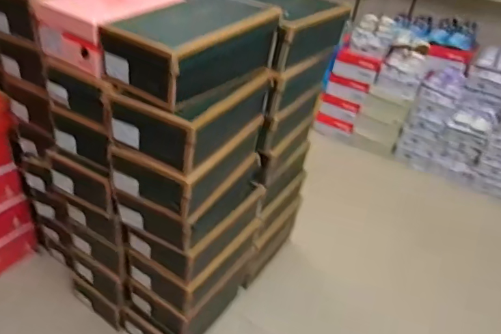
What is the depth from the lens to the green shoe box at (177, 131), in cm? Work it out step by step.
Edge pixels: (111, 133), (264, 111)
Actual size parallel to the image plane ≈ 32.2 cm
Apparent size = √((264 - 111)² + (133 - 111)²) = 155 px
Focal length ≈ 420 px
Distance = focal length × actual size / apparent size = 420 × 32.2 / 155 = 87.3 cm
